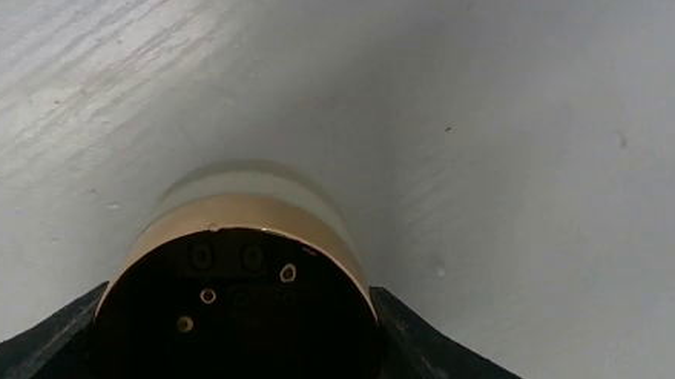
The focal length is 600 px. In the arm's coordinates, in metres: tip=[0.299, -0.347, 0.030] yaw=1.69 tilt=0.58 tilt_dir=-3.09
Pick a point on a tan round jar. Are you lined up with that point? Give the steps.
Tan round jar: at (233, 342)
Where the gripper would land: (244, 297)
Offset right in the image ≈ -0.002 m
Offset up in the image ≈ 0.005 m (as if seen from straight overhead; perspective puts the point's pixel below the landing spot)
Image right, in the arm's axes = (cos(yaw), sin(yaw)) = (cos(1.69), sin(1.69)) = (-0.119, 0.993)
Image up, in the arm's axes = (-sin(yaw), cos(yaw)) = (-0.993, -0.119)
Move = offset right × image right + offset up × image up = -0.002 × (-0.119, 0.993) + 0.005 × (-0.993, -0.119) = (-0.005, -0.003) m
Target = tip + move = (0.299, -0.347) + (-0.005, -0.003) = (0.294, -0.350) m
Length of the move = √((-0.005)² + (-0.003)²) = 0.006 m
Lined up (within 0.02 m)? 0.006 < 0.02, so yes
